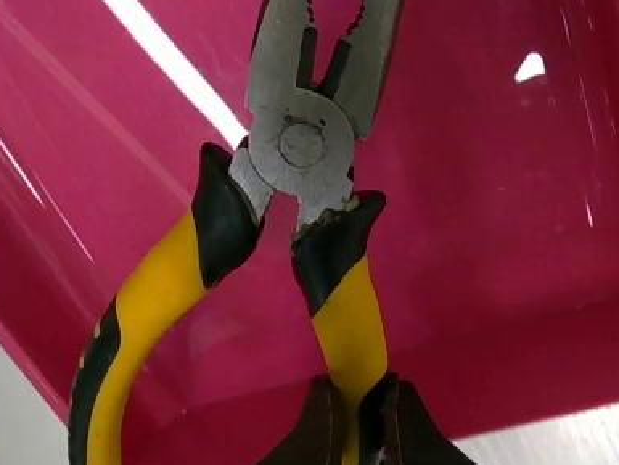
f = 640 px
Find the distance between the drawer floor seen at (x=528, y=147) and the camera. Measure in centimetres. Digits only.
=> 23.5
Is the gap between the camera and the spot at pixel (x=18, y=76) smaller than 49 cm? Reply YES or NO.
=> YES
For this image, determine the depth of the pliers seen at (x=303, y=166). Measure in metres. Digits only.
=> 0.125
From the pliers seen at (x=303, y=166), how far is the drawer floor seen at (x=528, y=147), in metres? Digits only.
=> 0.139
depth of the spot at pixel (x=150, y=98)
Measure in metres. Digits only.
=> 0.264
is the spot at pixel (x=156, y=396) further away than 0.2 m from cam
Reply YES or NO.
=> YES
